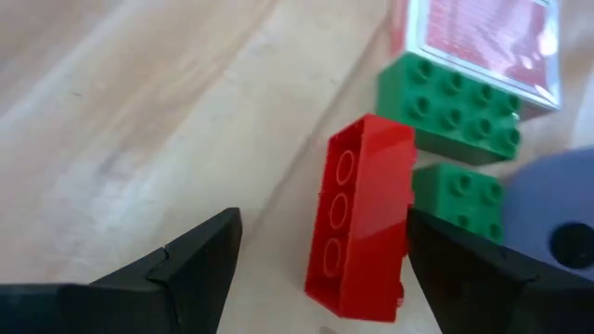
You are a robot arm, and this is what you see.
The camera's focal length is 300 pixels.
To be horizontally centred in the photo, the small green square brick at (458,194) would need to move left.
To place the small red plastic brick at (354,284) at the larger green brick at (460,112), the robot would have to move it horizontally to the right in the image.
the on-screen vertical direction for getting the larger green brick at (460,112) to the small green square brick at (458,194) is down
